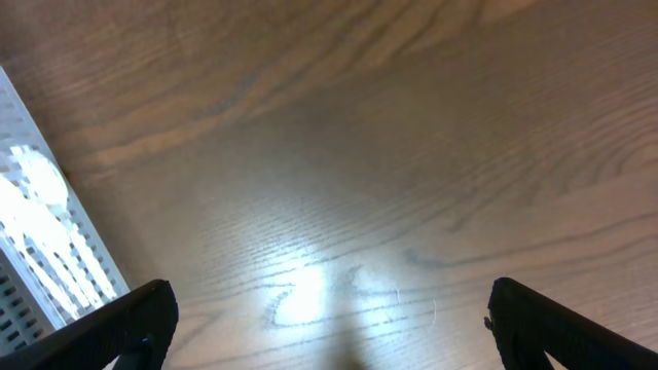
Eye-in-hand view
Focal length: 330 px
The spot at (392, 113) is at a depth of 30.8cm.
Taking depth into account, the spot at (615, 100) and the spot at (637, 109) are 2.3cm apart.
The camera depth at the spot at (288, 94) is 30.6cm.
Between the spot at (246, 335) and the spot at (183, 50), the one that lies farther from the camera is the spot at (246, 335).
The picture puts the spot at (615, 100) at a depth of 30.0cm.
